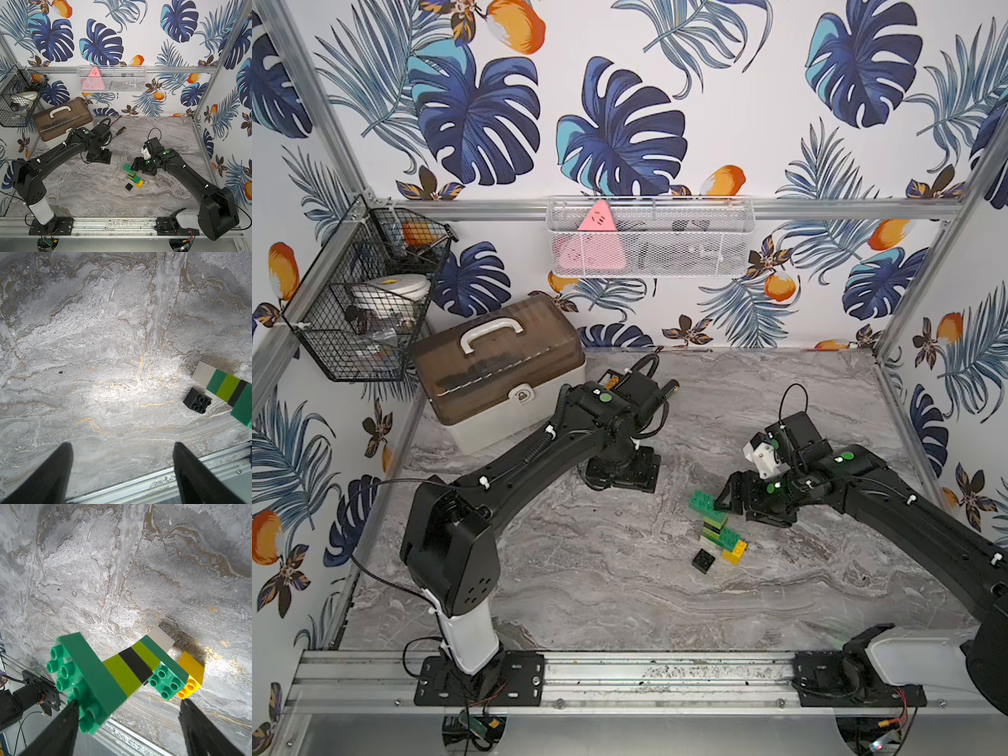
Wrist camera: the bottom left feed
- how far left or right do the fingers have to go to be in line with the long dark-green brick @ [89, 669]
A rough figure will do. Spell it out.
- Three centimetres left
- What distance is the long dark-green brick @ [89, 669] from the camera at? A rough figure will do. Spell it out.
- Nine centimetres
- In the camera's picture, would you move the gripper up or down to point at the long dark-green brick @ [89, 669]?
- Up
